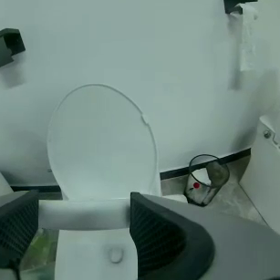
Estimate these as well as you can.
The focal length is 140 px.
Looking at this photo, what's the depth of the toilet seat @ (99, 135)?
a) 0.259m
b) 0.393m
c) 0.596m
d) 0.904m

b)

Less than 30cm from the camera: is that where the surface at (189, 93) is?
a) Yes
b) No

b)

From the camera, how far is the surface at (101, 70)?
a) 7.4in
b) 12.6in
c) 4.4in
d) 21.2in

d)

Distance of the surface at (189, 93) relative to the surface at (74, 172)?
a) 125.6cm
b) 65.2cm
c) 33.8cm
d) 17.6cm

b)

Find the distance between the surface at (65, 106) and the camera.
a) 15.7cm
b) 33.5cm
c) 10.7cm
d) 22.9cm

b)

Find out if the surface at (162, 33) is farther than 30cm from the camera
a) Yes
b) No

a)

